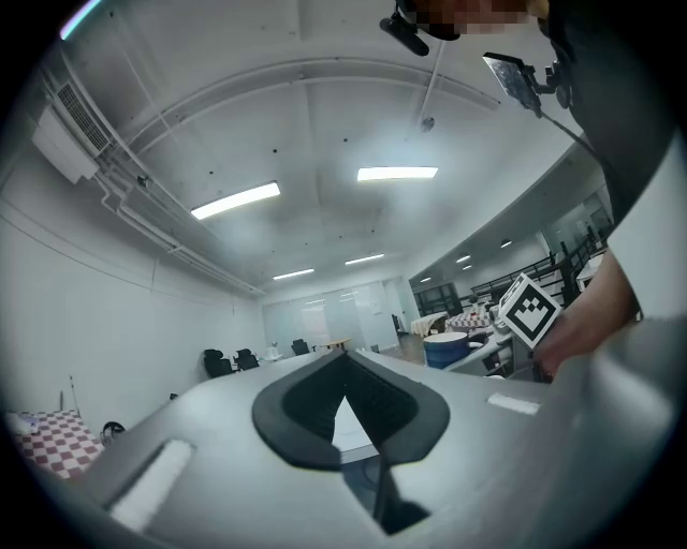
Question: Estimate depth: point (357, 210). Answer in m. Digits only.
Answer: 4.15

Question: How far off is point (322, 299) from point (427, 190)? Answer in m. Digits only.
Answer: 4.88

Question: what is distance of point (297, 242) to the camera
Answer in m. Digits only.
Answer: 4.98

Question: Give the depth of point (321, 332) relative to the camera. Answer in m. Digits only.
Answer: 5.53

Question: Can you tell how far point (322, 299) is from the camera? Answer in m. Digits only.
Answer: 5.93

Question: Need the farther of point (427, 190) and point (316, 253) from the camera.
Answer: point (316, 253)

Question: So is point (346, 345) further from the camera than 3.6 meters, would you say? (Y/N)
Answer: Y

